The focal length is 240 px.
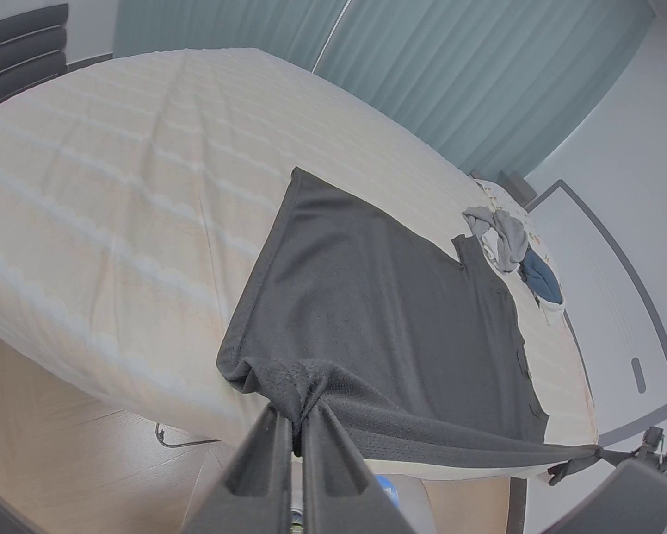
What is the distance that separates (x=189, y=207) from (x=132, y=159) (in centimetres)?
10.8

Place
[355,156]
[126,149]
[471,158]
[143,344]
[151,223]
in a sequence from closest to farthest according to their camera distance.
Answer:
[143,344]
[151,223]
[126,149]
[355,156]
[471,158]

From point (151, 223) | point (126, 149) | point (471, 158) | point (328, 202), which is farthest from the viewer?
point (471, 158)

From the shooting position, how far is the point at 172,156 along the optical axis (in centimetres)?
24.7

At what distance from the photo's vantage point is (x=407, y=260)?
371 millimetres

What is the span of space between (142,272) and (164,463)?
1.584 ft

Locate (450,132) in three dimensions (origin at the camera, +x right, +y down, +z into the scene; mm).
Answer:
(825, -915, 1484)

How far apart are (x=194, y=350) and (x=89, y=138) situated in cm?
30.9

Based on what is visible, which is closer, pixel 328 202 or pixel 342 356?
pixel 342 356

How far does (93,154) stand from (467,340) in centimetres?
57.1

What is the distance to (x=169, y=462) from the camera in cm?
33.8

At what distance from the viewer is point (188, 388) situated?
14.2 centimetres

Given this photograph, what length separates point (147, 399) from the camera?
5.21 inches

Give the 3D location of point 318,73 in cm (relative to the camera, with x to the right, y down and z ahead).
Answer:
(-4.9, -121.6, 128.5)

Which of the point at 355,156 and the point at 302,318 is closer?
the point at 302,318

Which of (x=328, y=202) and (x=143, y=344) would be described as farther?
(x=328, y=202)

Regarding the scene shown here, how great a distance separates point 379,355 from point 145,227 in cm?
26.4

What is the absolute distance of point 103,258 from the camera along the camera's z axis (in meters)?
0.144

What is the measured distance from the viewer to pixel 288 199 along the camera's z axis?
307 millimetres

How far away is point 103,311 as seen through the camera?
0.128 metres

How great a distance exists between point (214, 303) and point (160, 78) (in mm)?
539

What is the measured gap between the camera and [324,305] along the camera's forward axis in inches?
9.35

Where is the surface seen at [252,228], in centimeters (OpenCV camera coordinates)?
(-8.7, -4.2, 25.1)
